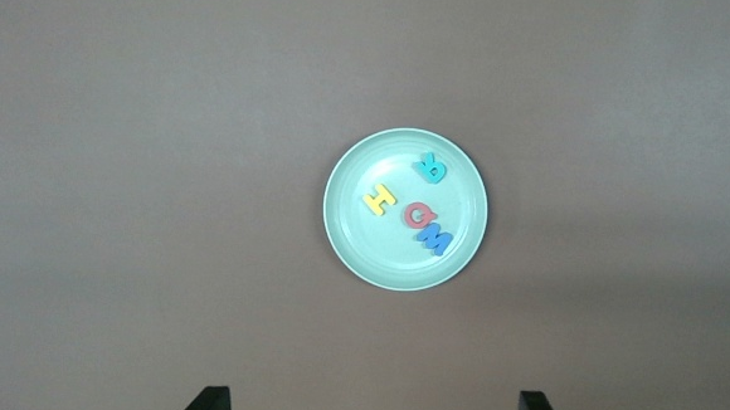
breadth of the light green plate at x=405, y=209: 8 inches.
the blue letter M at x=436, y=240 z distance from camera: 24 inches.
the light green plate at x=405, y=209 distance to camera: 24 inches.
